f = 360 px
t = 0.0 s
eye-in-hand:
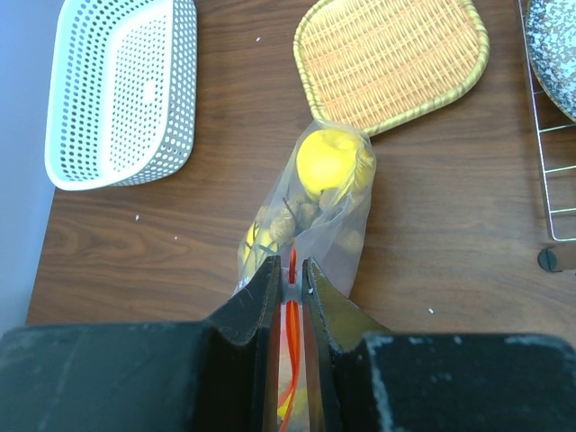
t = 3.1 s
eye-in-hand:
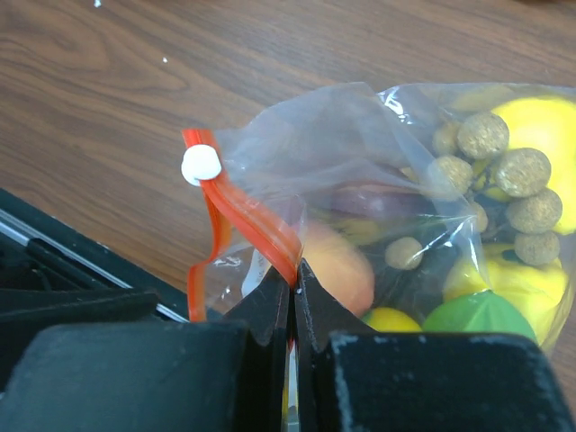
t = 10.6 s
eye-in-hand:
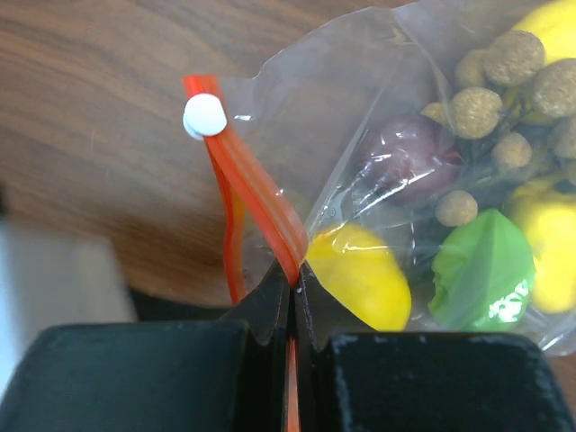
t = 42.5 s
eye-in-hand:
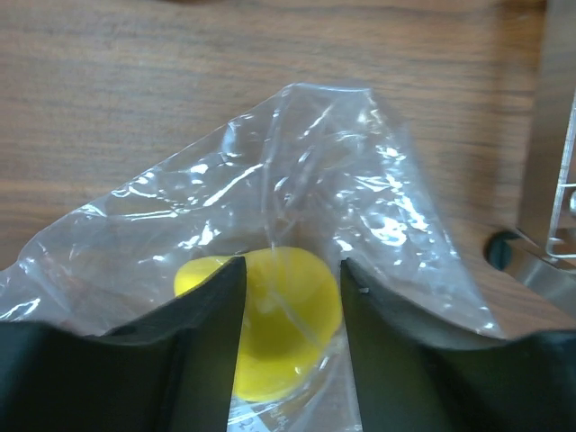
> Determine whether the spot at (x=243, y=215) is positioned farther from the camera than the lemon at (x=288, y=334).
yep
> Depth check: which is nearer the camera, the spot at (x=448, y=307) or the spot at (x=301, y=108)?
Pretty sure it's the spot at (x=301, y=108).
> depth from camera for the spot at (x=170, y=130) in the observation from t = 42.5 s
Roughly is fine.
Its depth is about 19 cm.
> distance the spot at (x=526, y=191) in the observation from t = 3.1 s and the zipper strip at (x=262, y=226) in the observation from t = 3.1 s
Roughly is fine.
I'd say 18 cm.
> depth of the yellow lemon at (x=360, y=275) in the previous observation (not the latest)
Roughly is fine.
The camera is 22 cm from the yellow lemon at (x=360, y=275) in the previous observation (not the latest).
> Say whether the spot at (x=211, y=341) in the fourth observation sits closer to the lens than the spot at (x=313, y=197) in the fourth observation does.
yep
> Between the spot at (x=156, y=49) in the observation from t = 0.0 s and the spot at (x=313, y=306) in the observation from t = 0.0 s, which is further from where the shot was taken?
The spot at (x=156, y=49) in the observation from t = 0.0 s is further.
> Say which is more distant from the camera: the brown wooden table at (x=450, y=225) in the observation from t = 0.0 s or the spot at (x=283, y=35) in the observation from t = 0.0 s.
Probably the spot at (x=283, y=35) in the observation from t = 0.0 s.
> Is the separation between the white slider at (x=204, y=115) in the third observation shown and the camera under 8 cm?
nope
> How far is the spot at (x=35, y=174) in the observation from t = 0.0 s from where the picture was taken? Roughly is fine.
That's 63 cm.
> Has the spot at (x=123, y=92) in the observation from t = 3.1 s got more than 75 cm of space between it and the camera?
nope
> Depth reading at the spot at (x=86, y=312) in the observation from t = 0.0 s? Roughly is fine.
Estimated at 56 cm.
